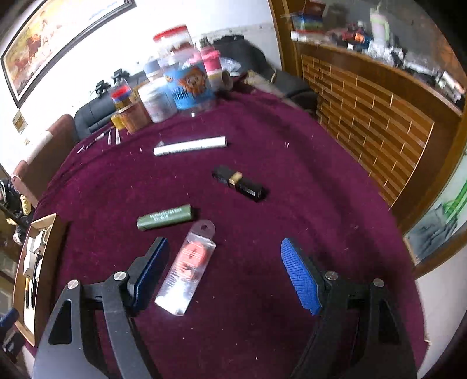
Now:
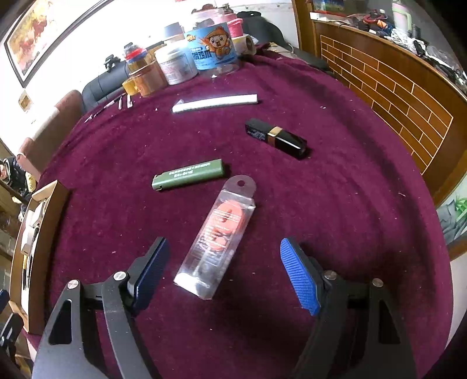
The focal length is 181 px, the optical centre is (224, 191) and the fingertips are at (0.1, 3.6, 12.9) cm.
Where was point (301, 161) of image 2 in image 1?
[258, 203]
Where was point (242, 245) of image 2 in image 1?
[205, 276]
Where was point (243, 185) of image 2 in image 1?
[205, 229]
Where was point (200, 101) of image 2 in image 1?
[178, 144]
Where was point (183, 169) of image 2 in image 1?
[160, 213]
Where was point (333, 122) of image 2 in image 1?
[294, 162]
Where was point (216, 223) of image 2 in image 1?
[184, 259]
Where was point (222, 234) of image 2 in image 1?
[188, 267]
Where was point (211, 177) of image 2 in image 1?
[183, 220]
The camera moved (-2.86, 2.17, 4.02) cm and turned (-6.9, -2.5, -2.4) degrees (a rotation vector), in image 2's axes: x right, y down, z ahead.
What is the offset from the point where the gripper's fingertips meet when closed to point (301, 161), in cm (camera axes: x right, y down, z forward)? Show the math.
Same point in image 1: (258, 203)
Lens distortion: too large to triangulate
Estimated depth ≈ 17.0 cm
Right of the camera ≈ 7.9 cm
Down from the camera ≈ -3.1 cm
From the fingertips = (right, down, depth) - fingertips = (7.9, -3.1, 17.0) - (0.1, 3.6, 12.9) = (7.8, -6.7, 4.1) cm
Between the fingers? no
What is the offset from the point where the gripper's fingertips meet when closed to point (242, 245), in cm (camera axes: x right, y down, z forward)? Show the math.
Same point in image 1: (205, 276)
Lens distortion: too large to triangulate
Estimated depth ≈ 13.8 cm
Right of the camera ≈ 1.4 cm
Down from the camera ≈ 4.3 cm
From the fingertips = (right, down, depth) - fingertips = (1.4, 4.3, 13.8) - (0.1, 3.6, 12.9) = (1.3, 0.7, 0.9) cm
Between the fingers? maybe
